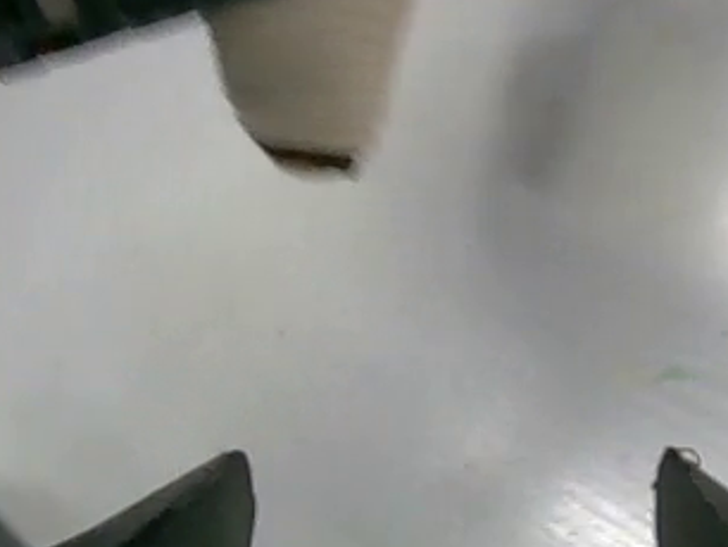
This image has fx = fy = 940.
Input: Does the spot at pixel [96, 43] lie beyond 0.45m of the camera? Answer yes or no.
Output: no
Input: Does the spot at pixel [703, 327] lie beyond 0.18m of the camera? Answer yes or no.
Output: yes
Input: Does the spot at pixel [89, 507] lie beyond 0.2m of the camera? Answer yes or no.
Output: yes
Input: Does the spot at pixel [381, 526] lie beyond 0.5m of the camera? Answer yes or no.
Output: no
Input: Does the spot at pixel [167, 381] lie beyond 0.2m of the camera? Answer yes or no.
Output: yes
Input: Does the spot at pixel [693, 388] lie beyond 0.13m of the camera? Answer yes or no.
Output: yes
